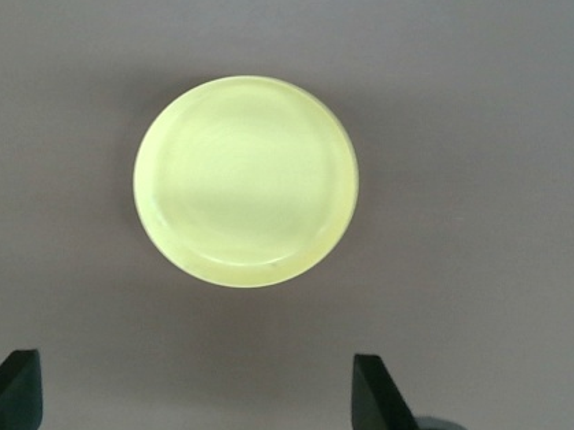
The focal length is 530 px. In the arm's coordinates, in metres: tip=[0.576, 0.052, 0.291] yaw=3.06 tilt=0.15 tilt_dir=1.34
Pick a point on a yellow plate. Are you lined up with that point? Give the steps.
Yellow plate: pixel (247, 173)
Spot straight below the gripper: (227, 150)
Offset right in the picture: about 0.017 m
Offset up in the picture: about -0.020 m
Picture right, in the arm's axes = (cos(yaw), sin(yaw)) = (cos(3.06), sin(3.06)) = (-0.997, 0.082)
Picture up, in the arm's axes = (-sin(yaw), cos(yaw)) = (-0.082, -0.997)
Move = offset right * picture right + offset up * picture up = 0.017 * (-0.997, 0.082) + (-0.020) * (-0.082, -0.997) = (-0.015, 0.021) m
Target = tip + move = (0.576, 0.052) + (-0.015, 0.021) = (0.561, 0.073) m
Length of the move = sqrt((-0.015)^2 + 0.021^2) = 0.026 m
Lined up (within 0.02 m)? 0.026 >= 0.02, so no
